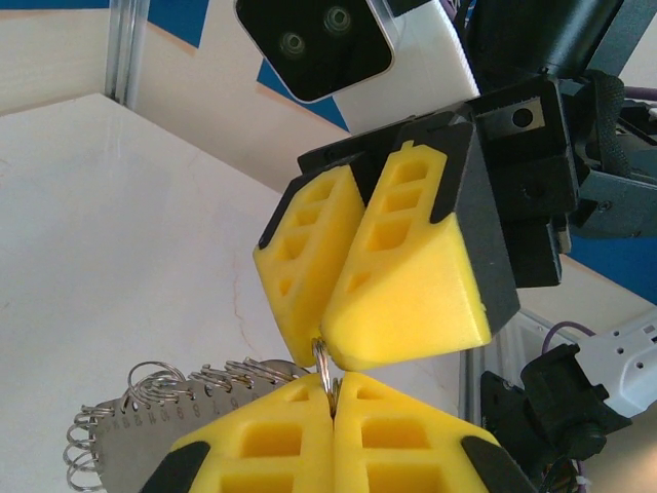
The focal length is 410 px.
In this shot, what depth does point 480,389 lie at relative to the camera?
1.705 ft

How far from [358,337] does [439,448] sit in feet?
0.102

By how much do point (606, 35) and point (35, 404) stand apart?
434 millimetres

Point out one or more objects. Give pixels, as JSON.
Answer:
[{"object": "ring-fringed grey plate", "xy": [128, 444]}]

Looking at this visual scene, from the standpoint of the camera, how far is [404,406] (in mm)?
74

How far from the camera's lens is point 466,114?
12.8 centimetres

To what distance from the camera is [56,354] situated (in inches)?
13.60

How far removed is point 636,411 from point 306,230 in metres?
0.399

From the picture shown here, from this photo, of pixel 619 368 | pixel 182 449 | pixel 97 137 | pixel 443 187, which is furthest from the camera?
pixel 97 137

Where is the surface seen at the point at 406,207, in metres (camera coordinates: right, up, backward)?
(0.020, 0.010, -0.106)

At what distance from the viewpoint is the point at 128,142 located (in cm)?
61.3

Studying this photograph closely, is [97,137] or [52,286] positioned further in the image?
[97,137]

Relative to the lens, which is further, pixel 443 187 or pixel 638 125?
pixel 638 125

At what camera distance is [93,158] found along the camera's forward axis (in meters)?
0.555

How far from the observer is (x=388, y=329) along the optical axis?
9.0 cm

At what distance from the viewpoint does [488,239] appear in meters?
0.105

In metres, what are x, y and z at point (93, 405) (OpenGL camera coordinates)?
(-0.192, -0.130, -0.326)

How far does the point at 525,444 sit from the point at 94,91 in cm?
82.7
